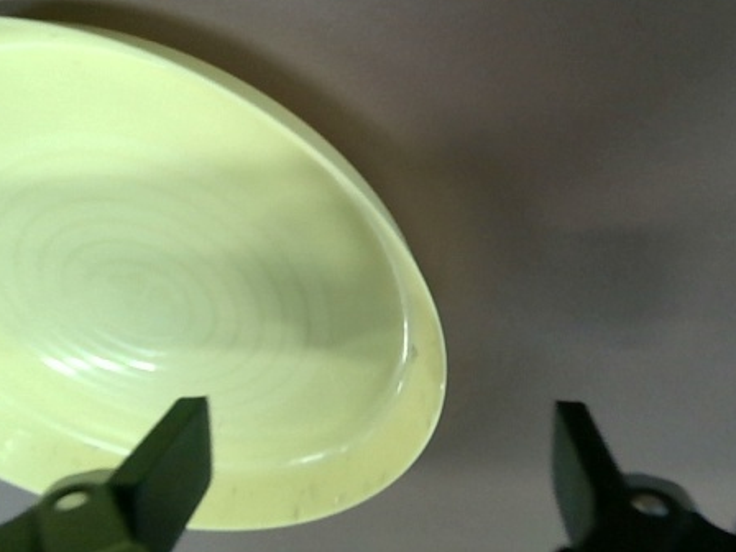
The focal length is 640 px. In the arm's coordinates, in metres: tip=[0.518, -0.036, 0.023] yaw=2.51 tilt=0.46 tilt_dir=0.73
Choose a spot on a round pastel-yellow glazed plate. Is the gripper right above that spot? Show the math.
Round pastel-yellow glazed plate: pixel (147, 285)
Spot straight below the gripper: (400, 344)
Gap right in the picture ≈ -0.075 m
Gap up in the picture ≈ 0.016 m
Picture right, in the arm's axes = (cos(yaw), sin(yaw)) = (cos(2.51), sin(2.51)) = (-0.807, 0.590)
Picture up, in the arm's axes = (-sin(yaw), cos(yaw)) = (-0.590, -0.807)
Move = gap right × picture right + gap up × picture up = -0.075 × (-0.807, 0.590) + 0.016 × (-0.590, -0.807) = (0.051, -0.057) m
Target = tip + move = (0.518, -0.036) + (0.051, -0.057) = (0.569, -0.093) m
Distance to move = √(0.051² + (-0.057)²) = 0.076 m
Lined up (within 0.02 m)? 0.076 ≥ 0.02, so no
